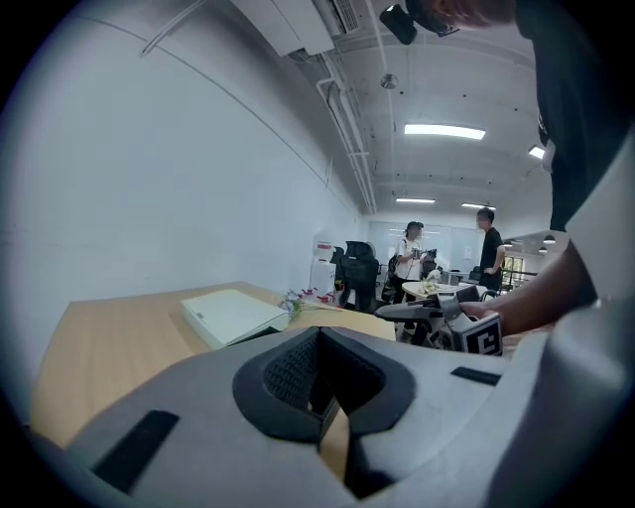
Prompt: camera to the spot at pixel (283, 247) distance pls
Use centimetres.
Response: About 152 centimetres from the camera.

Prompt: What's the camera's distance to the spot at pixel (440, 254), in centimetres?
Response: Close to 401 centimetres.

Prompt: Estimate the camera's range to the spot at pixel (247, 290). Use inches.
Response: 33 inches.

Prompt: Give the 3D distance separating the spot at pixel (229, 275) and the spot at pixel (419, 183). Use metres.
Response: About 5.28 metres.

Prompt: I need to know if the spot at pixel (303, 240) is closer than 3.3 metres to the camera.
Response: yes

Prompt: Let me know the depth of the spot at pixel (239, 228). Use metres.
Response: Roughly 1.02 metres from the viewpoint.

